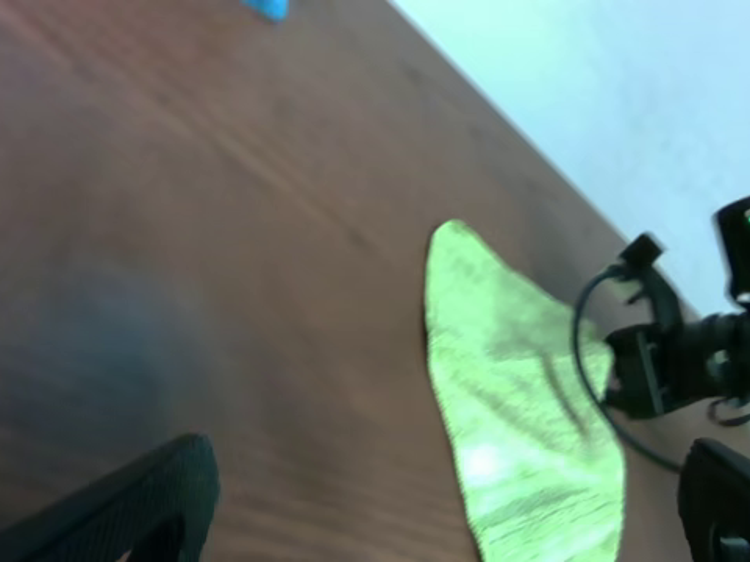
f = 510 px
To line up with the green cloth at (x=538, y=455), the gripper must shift right.
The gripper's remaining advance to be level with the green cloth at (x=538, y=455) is 0.200 m.
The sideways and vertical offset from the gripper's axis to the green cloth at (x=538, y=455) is 0.069 m to the right and 0.198 m down.
